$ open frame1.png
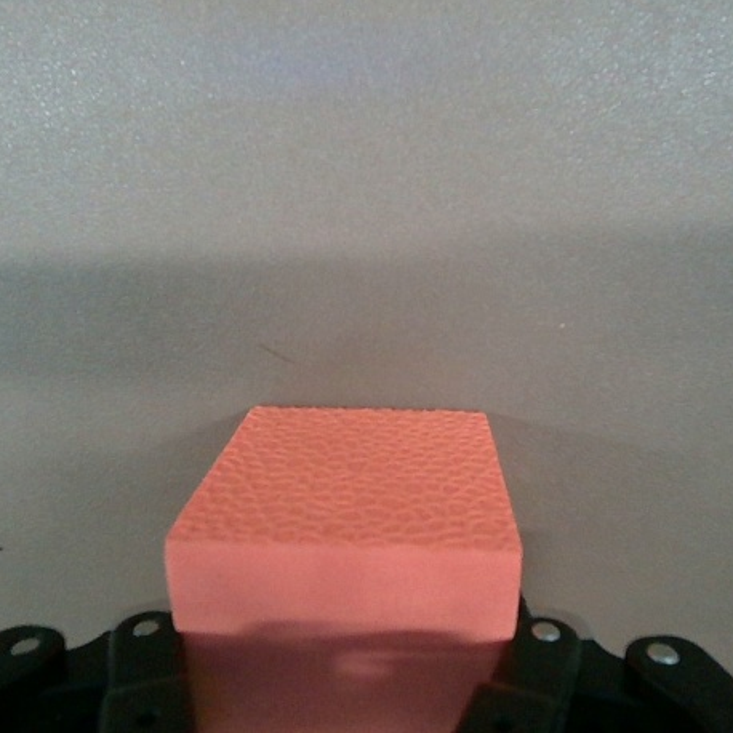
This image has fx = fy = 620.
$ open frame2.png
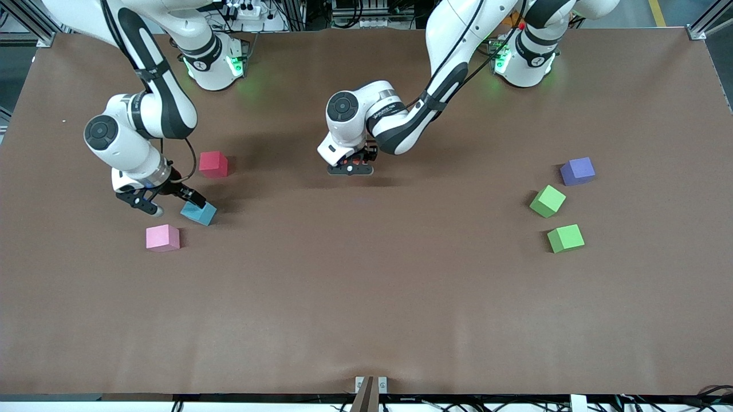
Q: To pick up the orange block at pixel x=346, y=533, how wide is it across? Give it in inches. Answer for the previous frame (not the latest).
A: It measures about 2.3in.
